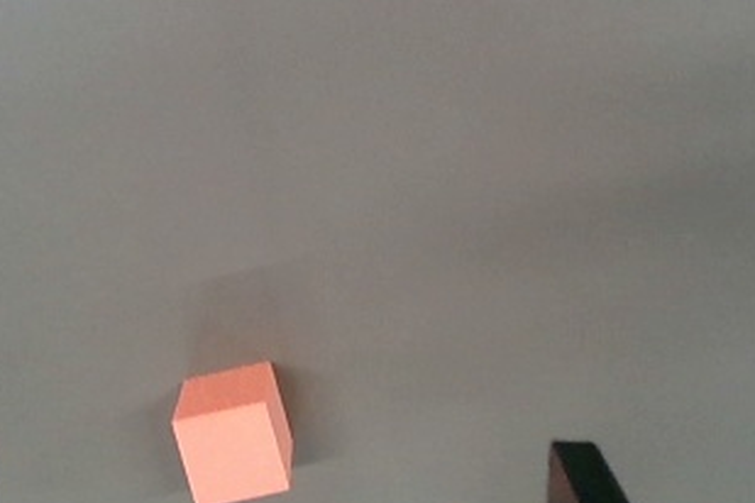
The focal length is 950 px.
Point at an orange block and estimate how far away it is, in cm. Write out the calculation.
Position in the image: (228, 421)
Opposite edges: (218, 372), (247, 498)
Size in the image = sqrt((247 - 218)^2 + (498 - 372)^2) = 129 px
True size ≈ 8.2 cm
Depth = focal length * true size / size in the image = 950 * 8.2 / 129 = 60.4 cm
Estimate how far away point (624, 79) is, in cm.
61.0
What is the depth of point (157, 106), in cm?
60.3
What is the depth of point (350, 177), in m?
0.62
